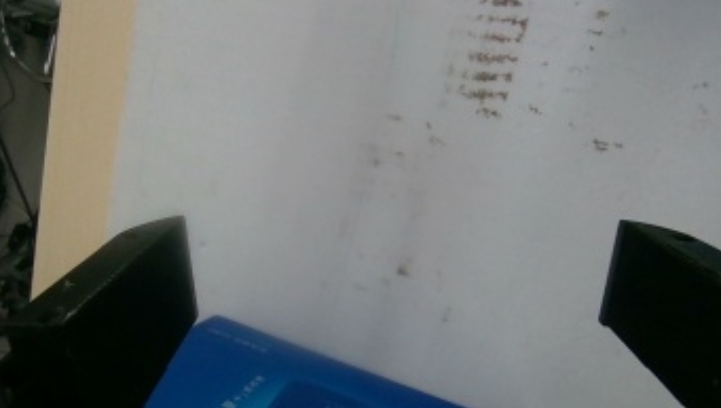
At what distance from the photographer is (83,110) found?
0.382 metres

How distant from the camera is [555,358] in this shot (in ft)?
0.951

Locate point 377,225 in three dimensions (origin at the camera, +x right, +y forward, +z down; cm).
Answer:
(1.1, 31.3, 1.5)

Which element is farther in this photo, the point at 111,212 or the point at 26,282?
the point at 26,282

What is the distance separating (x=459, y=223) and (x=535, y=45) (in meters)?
0.116

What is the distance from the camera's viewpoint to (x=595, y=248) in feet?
0.917

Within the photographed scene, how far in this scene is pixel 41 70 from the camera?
1154 mm

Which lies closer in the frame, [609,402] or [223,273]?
[609,402]

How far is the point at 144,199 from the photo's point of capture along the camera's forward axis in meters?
0.360

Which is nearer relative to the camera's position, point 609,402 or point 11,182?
point 609,402

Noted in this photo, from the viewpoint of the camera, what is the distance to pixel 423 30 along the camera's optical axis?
11.63 inches

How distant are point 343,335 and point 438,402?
79 millimetres

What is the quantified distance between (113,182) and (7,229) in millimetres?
1184

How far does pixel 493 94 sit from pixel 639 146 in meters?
0.089

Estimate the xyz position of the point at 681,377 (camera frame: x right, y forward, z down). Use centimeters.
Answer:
(5.5, 7.8, 3.0)

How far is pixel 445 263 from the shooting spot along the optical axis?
30.3 centimetres

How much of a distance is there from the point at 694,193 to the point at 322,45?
0.244 meters

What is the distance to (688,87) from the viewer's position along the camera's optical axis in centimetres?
26.1

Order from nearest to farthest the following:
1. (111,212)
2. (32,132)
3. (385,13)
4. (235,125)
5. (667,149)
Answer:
(667,149) → (385,13) → (235,125) → (111,212) → (32,132)

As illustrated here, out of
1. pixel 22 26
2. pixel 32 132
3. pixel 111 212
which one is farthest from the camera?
pixel 32 132

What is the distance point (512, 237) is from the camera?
291mm

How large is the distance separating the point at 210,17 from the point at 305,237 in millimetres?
173

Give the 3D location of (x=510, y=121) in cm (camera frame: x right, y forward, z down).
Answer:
(9.2, 28.6, -5.0)
